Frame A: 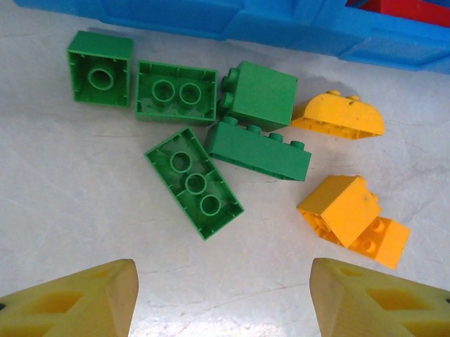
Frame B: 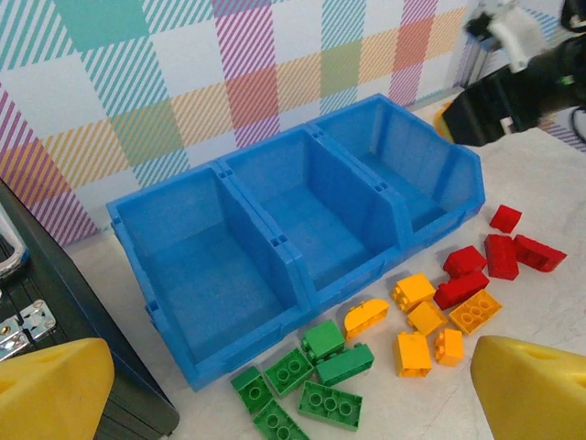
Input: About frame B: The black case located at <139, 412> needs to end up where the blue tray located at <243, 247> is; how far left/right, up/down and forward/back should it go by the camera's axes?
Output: Right: 56 mm, up: 119 mm and forward: 234 mm
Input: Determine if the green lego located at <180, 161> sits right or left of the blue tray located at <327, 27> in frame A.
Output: Left
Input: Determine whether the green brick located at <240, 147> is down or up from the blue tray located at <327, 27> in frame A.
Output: Down
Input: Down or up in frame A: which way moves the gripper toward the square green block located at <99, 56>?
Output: Up
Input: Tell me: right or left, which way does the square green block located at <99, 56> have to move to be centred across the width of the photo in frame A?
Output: Right
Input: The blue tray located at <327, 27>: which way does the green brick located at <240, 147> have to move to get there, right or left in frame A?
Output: Right
